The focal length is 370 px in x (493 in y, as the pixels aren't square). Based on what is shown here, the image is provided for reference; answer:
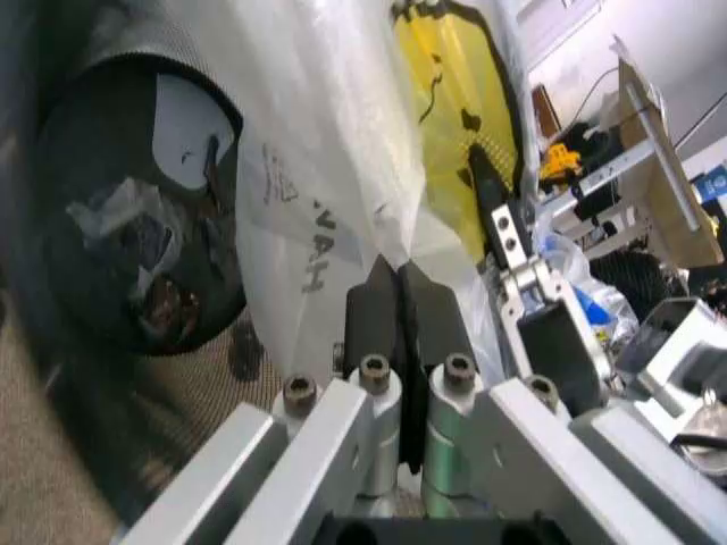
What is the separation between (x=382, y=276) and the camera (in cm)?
12.3

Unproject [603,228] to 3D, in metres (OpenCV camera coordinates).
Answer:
(1.558, -0.229, 2.367)

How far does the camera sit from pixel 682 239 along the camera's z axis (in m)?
1.539

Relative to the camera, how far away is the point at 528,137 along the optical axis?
20.0 cm

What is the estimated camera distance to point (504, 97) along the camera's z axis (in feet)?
0.637

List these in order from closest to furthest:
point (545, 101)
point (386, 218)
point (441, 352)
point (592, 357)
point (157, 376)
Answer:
point (441, 352) < point (386, 218) < point (592, 357) < point (157, 376) < point (545, 101)

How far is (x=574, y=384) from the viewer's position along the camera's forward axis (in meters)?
0.175

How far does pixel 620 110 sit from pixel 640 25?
7.546ft

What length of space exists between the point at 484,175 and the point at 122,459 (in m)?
0.445

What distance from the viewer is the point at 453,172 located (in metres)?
0.215

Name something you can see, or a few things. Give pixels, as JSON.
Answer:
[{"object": "trash bin", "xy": [125, 216]}]

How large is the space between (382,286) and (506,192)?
0.128m

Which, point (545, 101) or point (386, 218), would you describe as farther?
point (545, 101)

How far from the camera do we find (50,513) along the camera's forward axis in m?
0.354

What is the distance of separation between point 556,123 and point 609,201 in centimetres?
215.6

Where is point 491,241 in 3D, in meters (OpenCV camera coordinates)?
(0.074, -0.015, 0.211)

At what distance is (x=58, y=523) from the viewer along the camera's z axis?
1.166ft

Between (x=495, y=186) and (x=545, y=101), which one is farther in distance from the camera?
(x=545, y=101)
